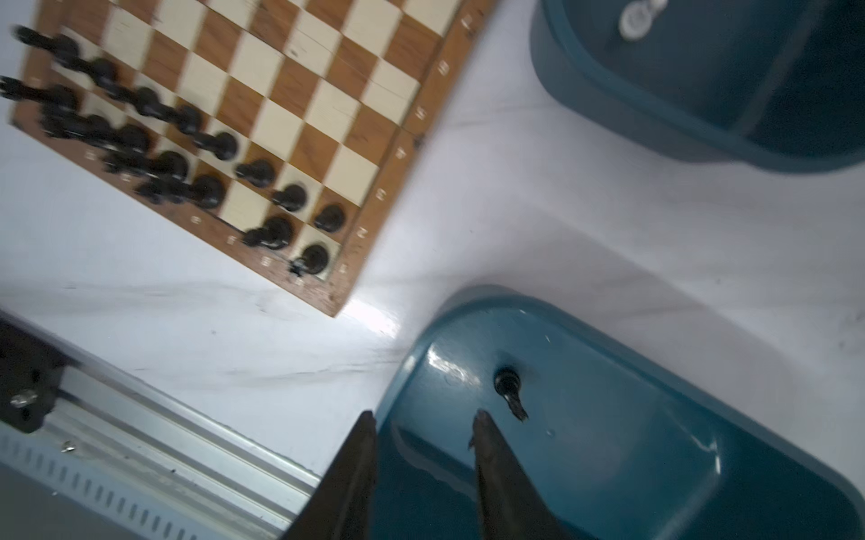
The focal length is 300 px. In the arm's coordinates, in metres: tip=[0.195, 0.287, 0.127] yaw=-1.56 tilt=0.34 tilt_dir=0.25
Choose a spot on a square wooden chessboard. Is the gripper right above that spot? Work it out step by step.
Square wooden chessboard: at (325, 81)
Going straight down, the gripper lands at: (427, 353)
Error right in the picture ≈ -0.062 m
Error up in the picture ≈ 0.133 m
Picture right, in the arm's axes = (cos(yaw), sin(yaw)) = (cos(-1.56), sin(-1.56)) = (0.011, -1.000)
Picture up, in the arm's axes = (-sin(yaw), cos(yaw)) = (1.000, 0.011)
Move = error right * picture right + error up * picture up = -0.062 * (0.011, -1.000) + 0.133 * (1.000, 0.011) = (0.132, 0.063) m
New position = tip + move = (0.195, 0.287) + (0.132, 0.063) = (0.327, 0.350) m
Distance to move = sqrt(0.132^2 + 0.063^2) = 0.146 m
Lined up (within 0.02 m)? 0.146 >= 0.02, so no
